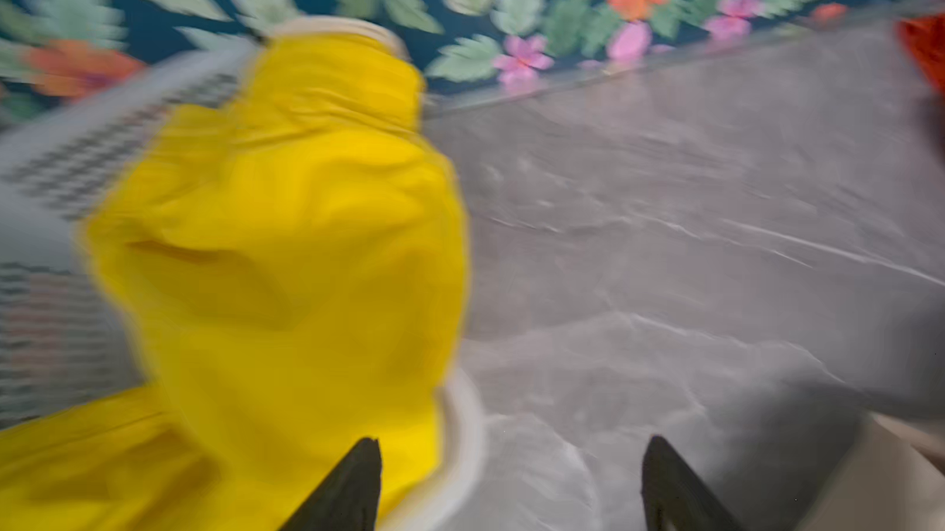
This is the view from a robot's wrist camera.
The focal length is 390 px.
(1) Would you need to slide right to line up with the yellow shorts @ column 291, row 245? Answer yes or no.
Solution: no
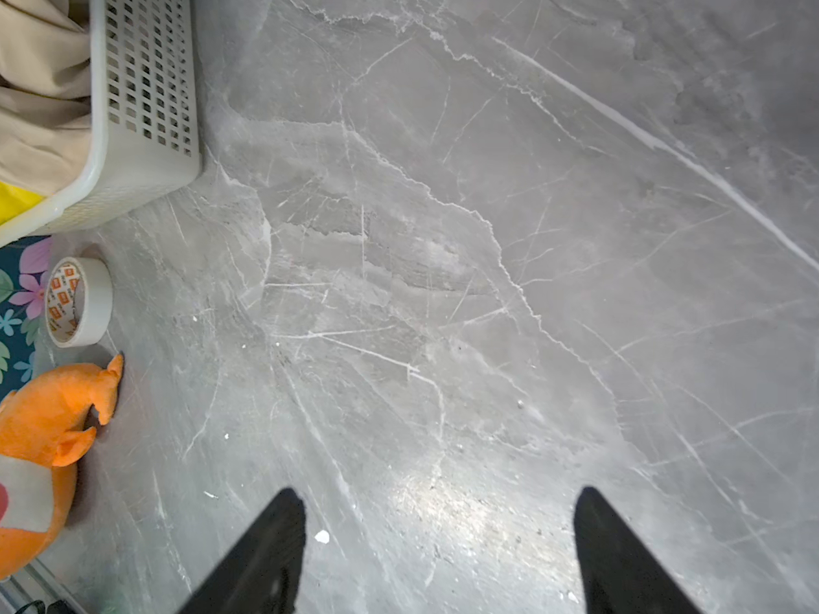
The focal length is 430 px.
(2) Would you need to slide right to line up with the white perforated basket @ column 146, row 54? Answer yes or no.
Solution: no
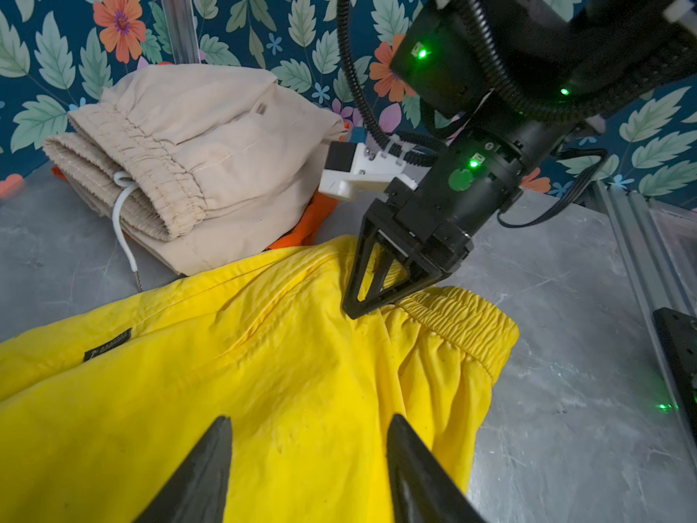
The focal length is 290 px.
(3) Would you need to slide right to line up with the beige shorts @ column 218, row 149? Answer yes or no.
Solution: no
